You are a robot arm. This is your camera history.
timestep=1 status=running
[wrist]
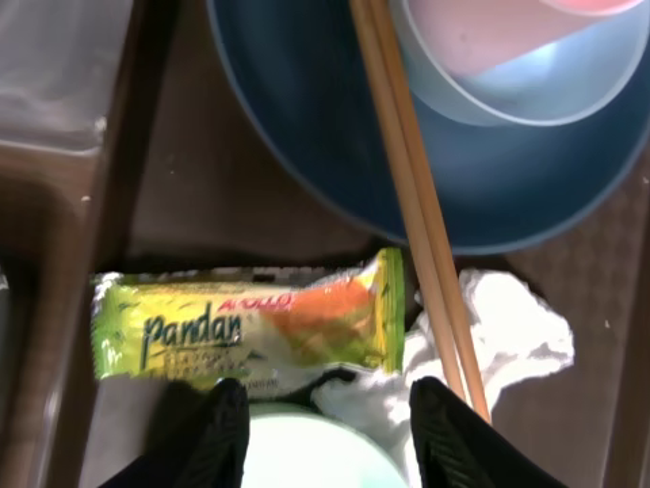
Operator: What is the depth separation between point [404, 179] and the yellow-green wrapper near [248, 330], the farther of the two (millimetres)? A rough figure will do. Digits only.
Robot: 30
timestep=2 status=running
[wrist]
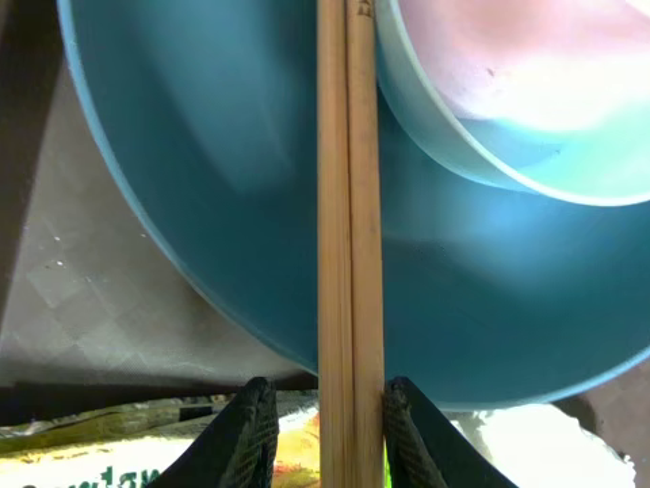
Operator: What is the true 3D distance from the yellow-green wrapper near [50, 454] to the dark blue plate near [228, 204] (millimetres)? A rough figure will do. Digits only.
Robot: 82
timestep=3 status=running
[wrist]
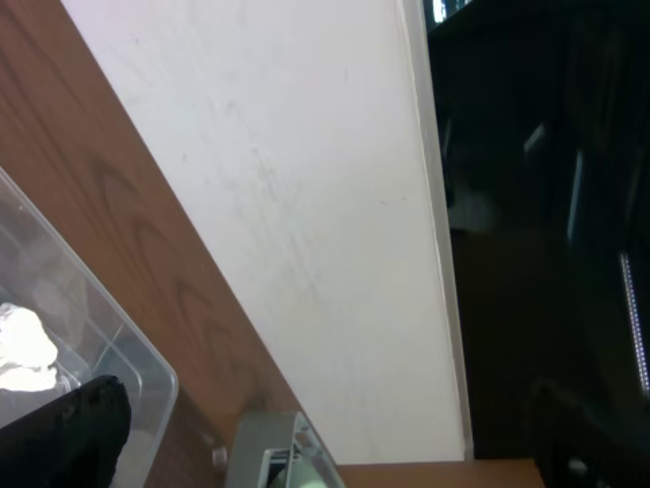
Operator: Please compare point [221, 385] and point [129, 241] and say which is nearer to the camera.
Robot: point [129, 241]
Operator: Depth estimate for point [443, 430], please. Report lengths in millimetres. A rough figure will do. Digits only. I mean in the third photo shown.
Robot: 1087
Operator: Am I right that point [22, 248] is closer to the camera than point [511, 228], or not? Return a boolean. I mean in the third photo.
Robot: True
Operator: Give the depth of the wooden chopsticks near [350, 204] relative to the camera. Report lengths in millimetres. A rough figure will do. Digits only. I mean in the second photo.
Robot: 98
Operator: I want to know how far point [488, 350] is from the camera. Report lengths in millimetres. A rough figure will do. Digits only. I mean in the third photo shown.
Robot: 874
